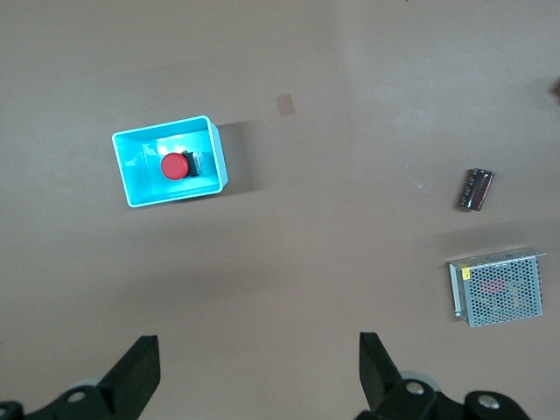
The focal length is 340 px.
the cyan bin located at (217, 157) depth estimate: 478 millimetres
point (324, 101) depth estimate: 518 millimetres
point (107, 379) depth estimate: 116 millimetres
point (492, 96) depth estimate: 500 millimetres
point (158, 323) depth estimate: 598 millimetres
